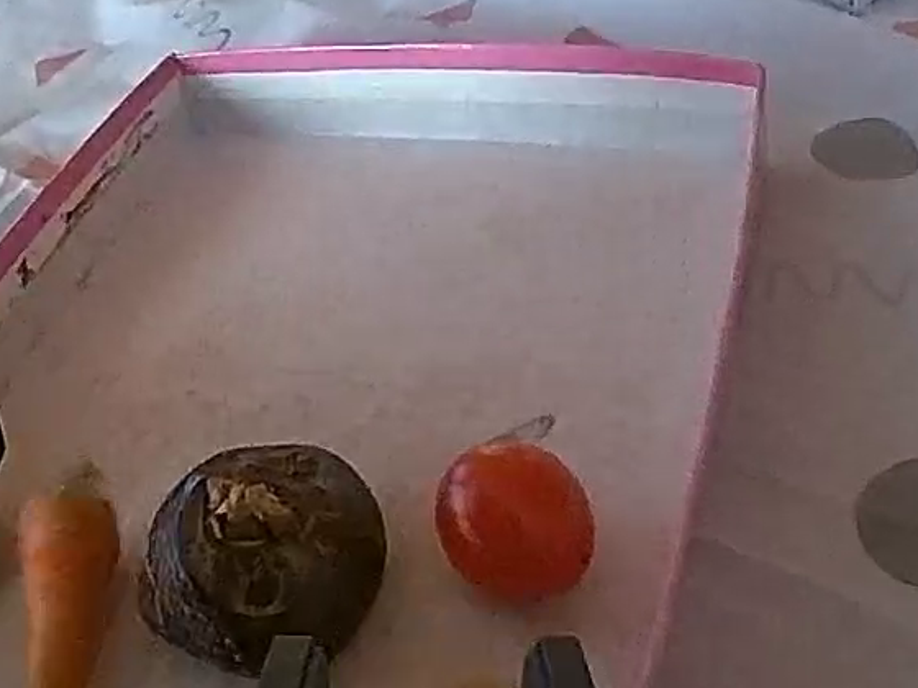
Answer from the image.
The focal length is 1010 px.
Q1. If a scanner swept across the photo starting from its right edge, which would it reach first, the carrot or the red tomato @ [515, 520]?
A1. the red tomato

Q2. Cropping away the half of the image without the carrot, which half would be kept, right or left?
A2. left

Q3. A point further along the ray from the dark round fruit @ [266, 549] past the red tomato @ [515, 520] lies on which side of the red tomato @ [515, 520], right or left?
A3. right

